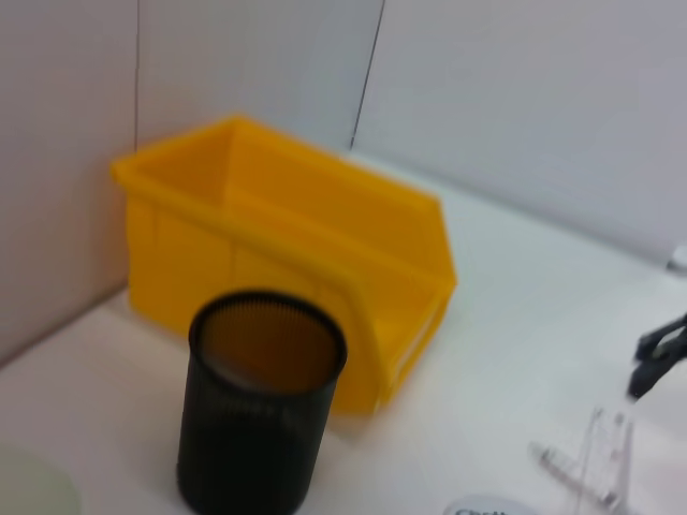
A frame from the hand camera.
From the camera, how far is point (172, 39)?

451 millimeters

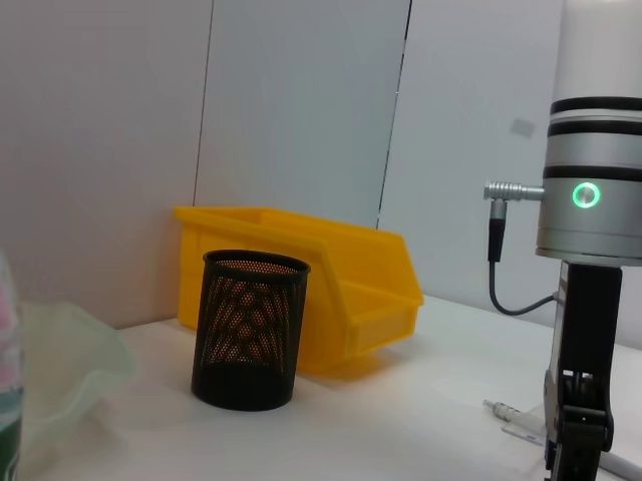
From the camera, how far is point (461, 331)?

749 millimeters

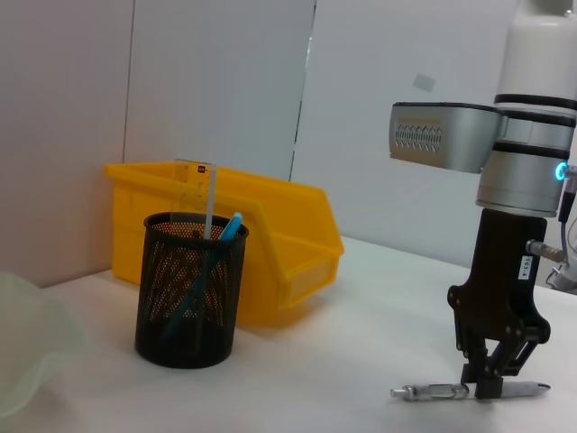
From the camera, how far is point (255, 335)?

498 millimeters

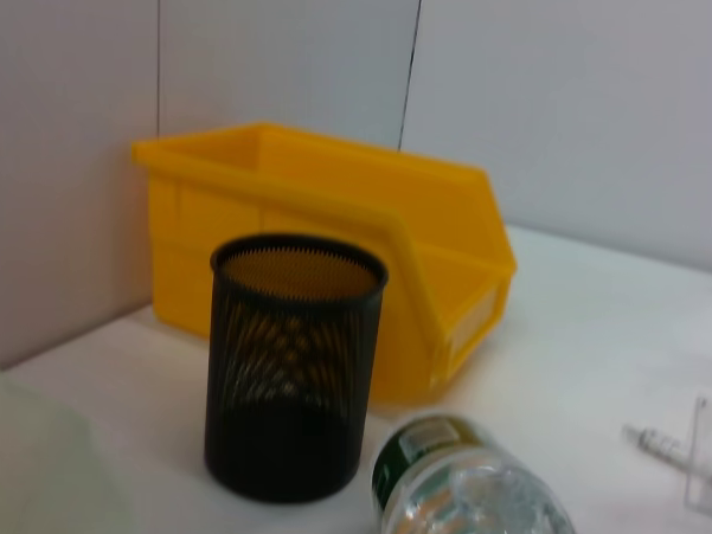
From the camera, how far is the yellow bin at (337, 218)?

386 millimeters

